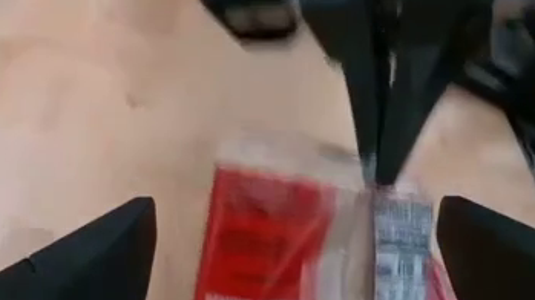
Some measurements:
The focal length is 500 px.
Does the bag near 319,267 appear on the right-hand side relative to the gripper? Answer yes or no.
Yes.

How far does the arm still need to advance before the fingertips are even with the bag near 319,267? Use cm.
Still 5.6 cm.

